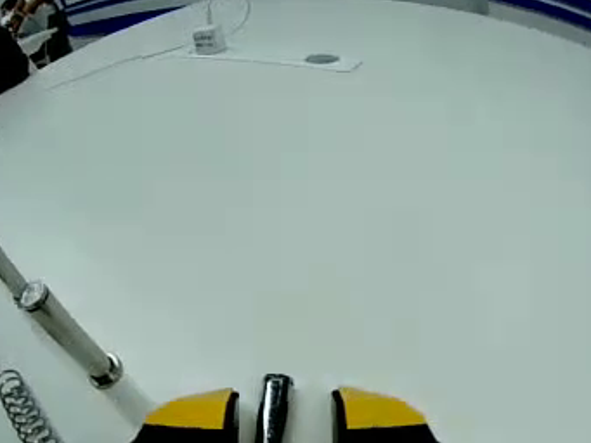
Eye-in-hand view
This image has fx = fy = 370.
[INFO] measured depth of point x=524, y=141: 9.8 inches.
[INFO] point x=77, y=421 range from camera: 4.5 inches.
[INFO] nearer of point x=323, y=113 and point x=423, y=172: Point x=423, y=172.
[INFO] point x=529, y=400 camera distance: 4.3 inches.
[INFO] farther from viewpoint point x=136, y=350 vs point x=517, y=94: Point x=517, y=94.
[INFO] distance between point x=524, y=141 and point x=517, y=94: 4.4 inches.
